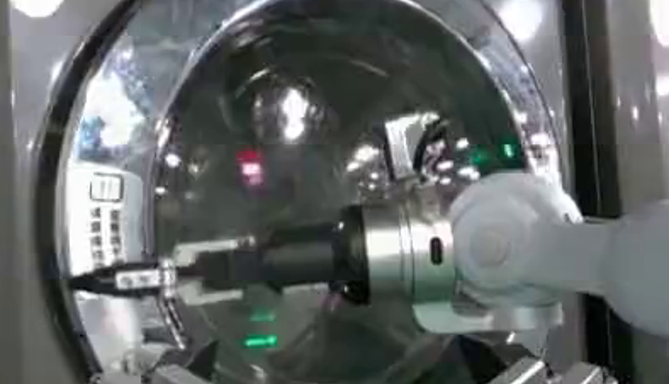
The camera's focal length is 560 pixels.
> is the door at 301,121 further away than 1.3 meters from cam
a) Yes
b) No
b
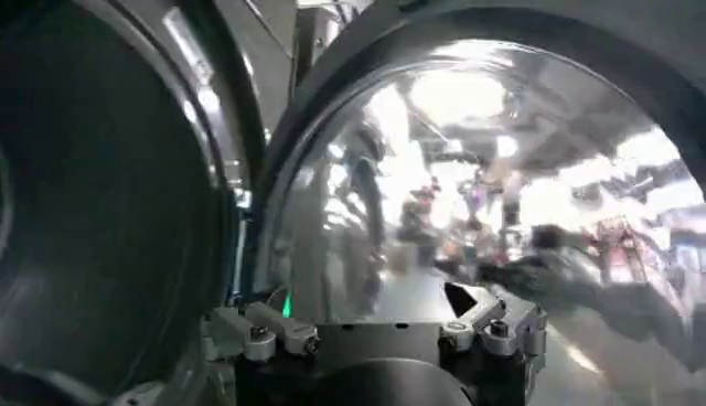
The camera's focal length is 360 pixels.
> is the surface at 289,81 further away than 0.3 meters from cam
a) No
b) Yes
b
